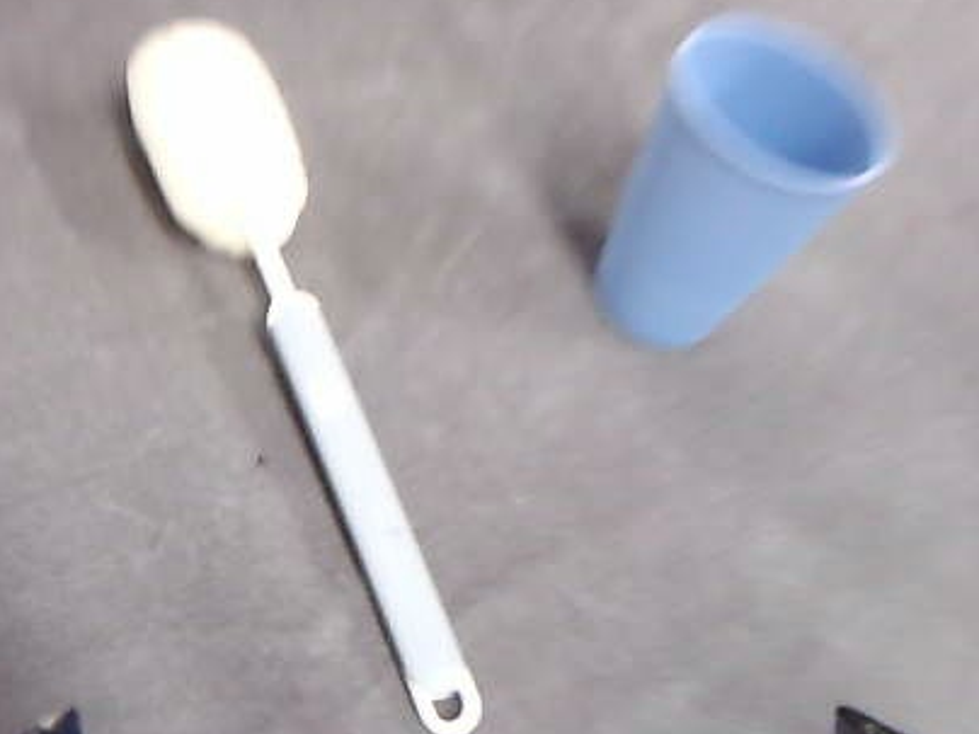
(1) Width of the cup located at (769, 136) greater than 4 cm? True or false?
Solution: True
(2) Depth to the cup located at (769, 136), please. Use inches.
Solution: Around 16.6 in
